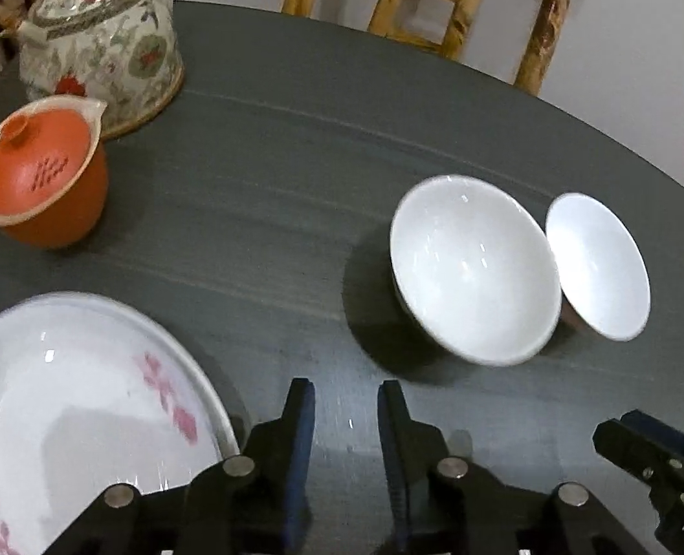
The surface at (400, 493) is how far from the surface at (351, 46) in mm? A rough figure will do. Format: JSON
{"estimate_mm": 387}
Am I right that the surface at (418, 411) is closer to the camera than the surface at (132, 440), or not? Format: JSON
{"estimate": false}
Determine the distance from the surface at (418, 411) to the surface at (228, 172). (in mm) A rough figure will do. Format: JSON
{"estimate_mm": 199}
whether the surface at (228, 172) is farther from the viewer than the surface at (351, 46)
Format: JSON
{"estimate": false}
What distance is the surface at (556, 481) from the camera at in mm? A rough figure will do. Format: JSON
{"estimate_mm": 222}
